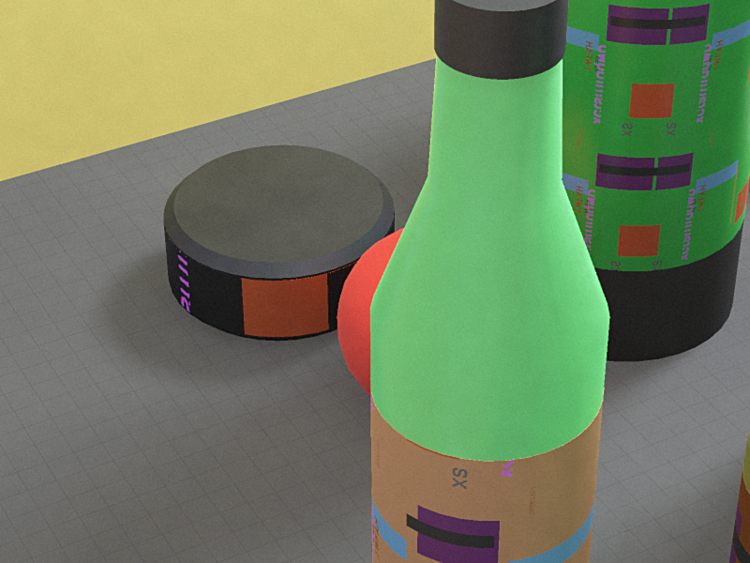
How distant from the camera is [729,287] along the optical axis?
69.7 cm

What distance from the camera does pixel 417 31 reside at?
1156 millimetres

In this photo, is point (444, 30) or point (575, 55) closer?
point (444, 30)

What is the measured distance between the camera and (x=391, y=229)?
70.5cm

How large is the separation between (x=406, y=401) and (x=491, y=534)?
4.3 centimetres

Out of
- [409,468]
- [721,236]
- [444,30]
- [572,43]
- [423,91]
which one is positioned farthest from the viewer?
[423,91]

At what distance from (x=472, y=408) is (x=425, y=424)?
0.01 metres

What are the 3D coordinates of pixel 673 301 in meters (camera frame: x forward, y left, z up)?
(0.676, -0.105, -0.007)

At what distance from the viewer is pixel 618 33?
61.2 centimetres

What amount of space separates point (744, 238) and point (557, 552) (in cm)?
28.0

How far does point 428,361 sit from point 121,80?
641 millimetres

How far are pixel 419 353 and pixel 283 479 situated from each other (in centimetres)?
18.6

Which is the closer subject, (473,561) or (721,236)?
(473,561)

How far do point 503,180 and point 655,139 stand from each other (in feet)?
0.66

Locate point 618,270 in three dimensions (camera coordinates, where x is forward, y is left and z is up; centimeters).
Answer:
(66.5, -8.4, 0.4)

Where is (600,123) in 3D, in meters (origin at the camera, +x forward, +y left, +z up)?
(0.633, -0.074, 0.052)

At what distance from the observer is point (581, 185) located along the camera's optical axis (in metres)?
0.65

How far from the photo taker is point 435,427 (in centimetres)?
47.2

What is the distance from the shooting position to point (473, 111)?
43.4 centimetres

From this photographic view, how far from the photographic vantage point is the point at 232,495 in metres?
0.63

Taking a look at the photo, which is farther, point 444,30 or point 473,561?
point 473,561

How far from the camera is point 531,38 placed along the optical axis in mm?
423

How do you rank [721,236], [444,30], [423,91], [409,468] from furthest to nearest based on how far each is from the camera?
[423,91] → [721,236] → [409,468] → [444,30]
